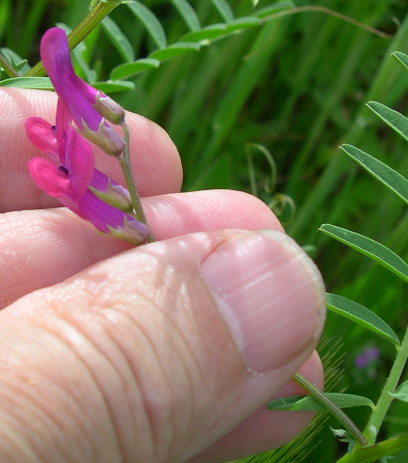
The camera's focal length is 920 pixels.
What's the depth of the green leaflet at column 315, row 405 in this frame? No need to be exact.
5 inches
